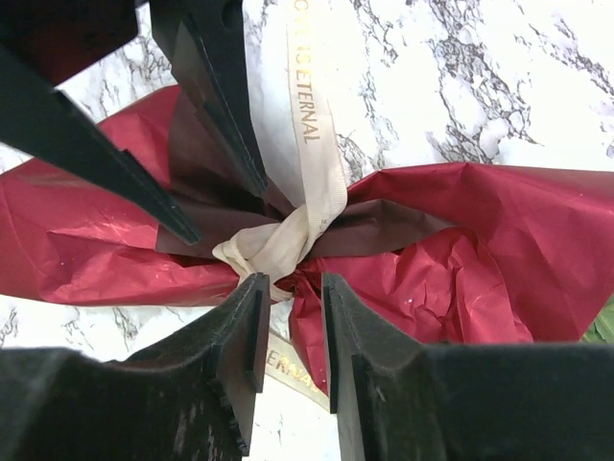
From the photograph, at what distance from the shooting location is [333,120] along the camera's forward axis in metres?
0.236

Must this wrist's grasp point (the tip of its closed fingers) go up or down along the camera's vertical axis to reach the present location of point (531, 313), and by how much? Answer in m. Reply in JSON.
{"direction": "down", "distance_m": 0.022}

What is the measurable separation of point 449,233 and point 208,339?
0.154 m

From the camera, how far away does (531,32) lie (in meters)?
0.236

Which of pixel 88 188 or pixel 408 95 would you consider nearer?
pixel 88 188

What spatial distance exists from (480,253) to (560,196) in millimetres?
45

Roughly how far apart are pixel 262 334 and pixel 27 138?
8.4 centimetres

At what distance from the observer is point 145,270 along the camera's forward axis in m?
0.203

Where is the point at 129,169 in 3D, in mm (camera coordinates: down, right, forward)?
(-20, -57, 118)

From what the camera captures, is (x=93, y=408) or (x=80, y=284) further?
(x=80, y=284)

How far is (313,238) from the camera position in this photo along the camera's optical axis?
203 millimetres

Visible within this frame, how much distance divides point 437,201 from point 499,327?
0.237ft

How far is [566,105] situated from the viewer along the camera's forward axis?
23.5 centimetres

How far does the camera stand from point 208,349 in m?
0.075

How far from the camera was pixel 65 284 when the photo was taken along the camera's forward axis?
20.2cm

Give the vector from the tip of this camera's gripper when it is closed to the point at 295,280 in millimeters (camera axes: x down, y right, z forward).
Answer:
(7, -3, 64)

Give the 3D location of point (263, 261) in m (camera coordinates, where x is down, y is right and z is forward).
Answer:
(0.015, -0.024, 0.194)

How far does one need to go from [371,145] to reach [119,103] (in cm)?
18.1

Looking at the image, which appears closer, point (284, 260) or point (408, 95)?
point (284, 260)

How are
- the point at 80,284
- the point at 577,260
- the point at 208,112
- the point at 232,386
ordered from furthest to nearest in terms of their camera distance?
the point at 80,284, the point at 577,260, the point at 208,112, the point at 232,386

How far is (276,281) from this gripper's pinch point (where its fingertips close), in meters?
0.061

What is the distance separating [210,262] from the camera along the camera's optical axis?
0.661ft

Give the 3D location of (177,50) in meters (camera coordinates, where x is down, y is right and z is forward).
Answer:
(-0.061, -0.044, 0.124)

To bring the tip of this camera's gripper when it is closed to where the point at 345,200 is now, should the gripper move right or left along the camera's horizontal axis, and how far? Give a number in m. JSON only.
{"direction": "right", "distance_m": 0.026}

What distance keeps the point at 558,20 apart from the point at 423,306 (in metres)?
0.201

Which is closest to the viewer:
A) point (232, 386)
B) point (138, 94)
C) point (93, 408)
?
point (93, 408)

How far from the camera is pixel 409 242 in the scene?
7.50 inches
